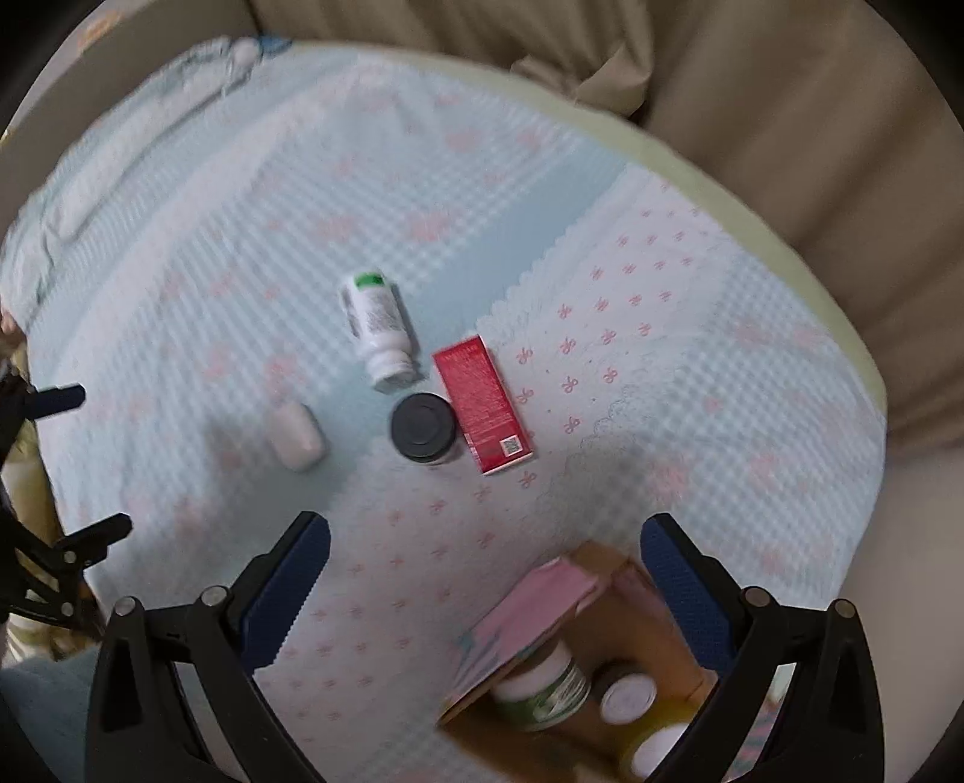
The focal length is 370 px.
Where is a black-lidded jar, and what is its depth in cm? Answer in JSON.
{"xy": [423, 427], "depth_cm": 26.7}
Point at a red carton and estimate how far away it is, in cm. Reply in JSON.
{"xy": [497, 438], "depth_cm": 27.0}
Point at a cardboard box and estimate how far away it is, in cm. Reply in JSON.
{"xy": [617, 605], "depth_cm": 26.7}
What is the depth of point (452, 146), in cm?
38.1
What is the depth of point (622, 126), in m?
0.408
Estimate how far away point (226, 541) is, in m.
0.276
